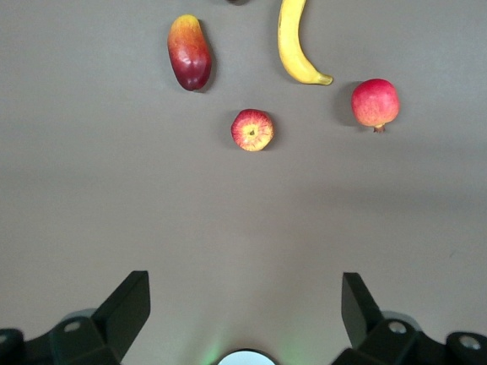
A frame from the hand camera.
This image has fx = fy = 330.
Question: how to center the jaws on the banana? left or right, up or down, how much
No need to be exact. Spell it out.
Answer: right two inches and up eight inches

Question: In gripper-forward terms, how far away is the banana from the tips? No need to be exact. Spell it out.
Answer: fifteen inches

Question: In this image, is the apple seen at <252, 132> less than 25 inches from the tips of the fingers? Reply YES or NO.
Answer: YES

